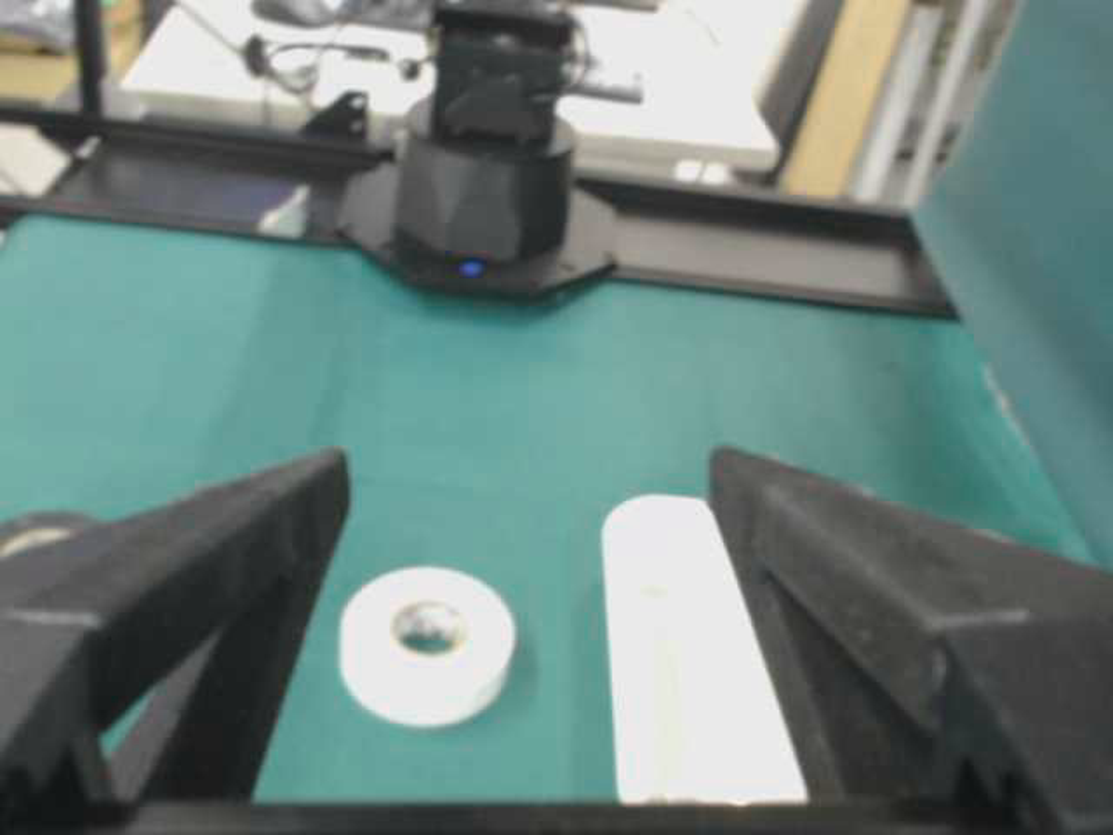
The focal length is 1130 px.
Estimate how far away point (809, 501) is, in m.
0.13
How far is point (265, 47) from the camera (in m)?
1.10
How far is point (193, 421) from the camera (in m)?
0.61
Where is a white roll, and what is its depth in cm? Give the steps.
Location: (426, 635)
Edge pixels: (339, 647), (513, 647)
Size in pixels = 513 - 339 = 174 px
Real size ≈ 7.4 cm
Distance from the camera = focal length · real size / size in pixels = 1130 · 7.4 / 174 = 48.1 cm
